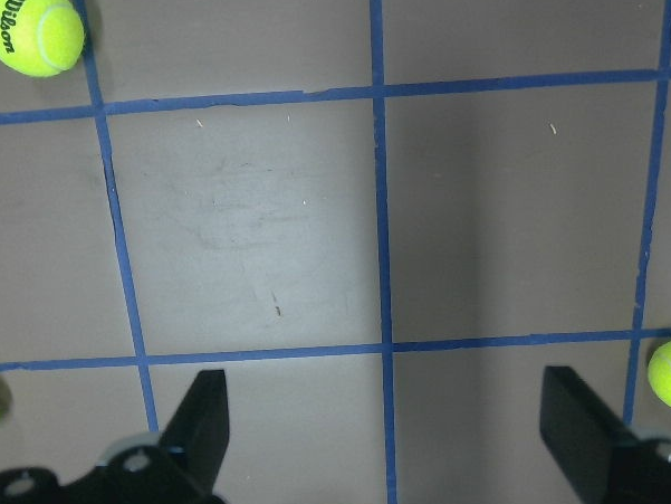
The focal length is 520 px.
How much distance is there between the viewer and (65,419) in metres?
0.533

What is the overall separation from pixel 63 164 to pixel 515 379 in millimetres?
465

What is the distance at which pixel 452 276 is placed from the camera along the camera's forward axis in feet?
1.582

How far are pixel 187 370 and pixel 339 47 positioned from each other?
0.332 m

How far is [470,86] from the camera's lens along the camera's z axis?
43.6 cm

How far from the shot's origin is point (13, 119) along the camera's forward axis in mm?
452

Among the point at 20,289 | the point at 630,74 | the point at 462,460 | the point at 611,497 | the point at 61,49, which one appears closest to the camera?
the point at 611,497

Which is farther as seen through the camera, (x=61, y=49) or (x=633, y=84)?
(x=633, y=84)

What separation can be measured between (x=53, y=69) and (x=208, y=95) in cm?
11.6

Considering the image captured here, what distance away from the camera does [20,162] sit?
462 mm

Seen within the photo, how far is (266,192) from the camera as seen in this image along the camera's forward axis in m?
0.465

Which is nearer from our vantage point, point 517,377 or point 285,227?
point 285,227

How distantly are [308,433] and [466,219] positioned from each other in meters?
0.265

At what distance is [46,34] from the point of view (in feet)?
1.250

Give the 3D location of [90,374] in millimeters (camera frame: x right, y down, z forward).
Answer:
(-240, 121, 518)

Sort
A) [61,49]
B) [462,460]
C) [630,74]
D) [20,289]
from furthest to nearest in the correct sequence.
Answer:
[462,460] → [20,289] → [630,74] → [61,49]

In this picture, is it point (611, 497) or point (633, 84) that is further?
point (633, 84)

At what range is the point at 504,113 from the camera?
44.2cm

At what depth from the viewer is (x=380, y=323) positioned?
1.629 ft

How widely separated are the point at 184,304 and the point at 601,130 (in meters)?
0.405

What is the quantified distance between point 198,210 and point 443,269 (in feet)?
0.753

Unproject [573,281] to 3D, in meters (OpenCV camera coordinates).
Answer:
(0.221, 0.027, 0.481)

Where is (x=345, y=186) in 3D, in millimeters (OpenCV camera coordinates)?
(9, -58, 461)
